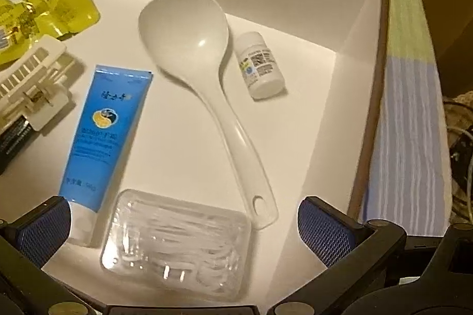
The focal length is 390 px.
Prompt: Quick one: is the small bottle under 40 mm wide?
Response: Yes

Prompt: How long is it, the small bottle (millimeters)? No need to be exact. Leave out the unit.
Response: 52

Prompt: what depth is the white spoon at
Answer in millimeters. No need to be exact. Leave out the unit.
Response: 291

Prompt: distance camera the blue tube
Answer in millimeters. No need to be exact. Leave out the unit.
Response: 288

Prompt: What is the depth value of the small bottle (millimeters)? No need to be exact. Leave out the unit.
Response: 277

